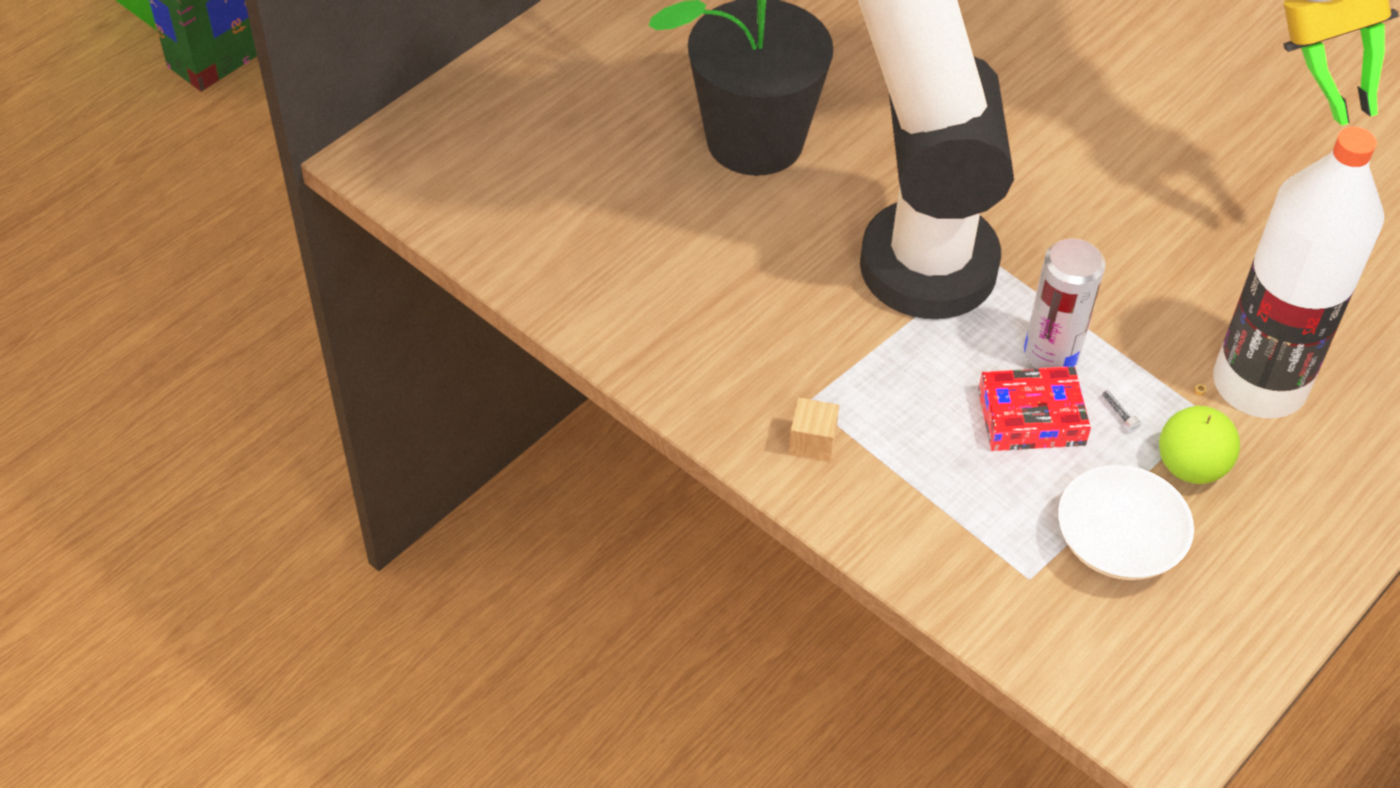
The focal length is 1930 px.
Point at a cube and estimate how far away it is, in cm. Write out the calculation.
Location: (813, 429)
Edge pixels: (809, 457), (818, 401)
Span in pixels = √((818 - 809)² + (457 - 401)²) = 57 px
Physical span ≈ 5.0 cm
Distance = focal length × physical span / span in pixels = 1930 × 5.0 / 57 = 169.3 cm
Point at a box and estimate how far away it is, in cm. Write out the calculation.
Location: (1033, 408)
Edge pixels: (983, 411), (1084, 405)
Span in pixels = √((1084 - 983)² + (411 - 405)²) = 101 px
Physical span ≈ 9.1 cm
Distance = focal length × physical span / span in pixels = 1930 × 9.1 / 101 = 173.9 cm
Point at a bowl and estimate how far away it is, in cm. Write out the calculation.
Location: (1125, 522)
Edge pixels: (1079, 476), (1170, 567)
Span in pixels = √((1170 - 1079)² + (567 - 476)²) = 129 px
Physical span ≈ 11.0 cm
Distance = focal length × physical span / span in pixels = 1930 × 11.0 / 129 = 164.6 cm
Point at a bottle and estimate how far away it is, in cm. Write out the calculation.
Location: (1301, 280)
Edge pixels: (1256, 253), (1354, 289)
Span in pixels = √((1354 - 1256)² + (289 - 253)²) = 104 px
Physical span ≈ 8.5 cm
Distance = focal length × physical span / span in pixels = 1930 × 8.5 / 104 = 157.7 cm
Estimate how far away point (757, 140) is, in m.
1.88
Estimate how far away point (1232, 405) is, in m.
1.77
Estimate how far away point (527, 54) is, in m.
2.04
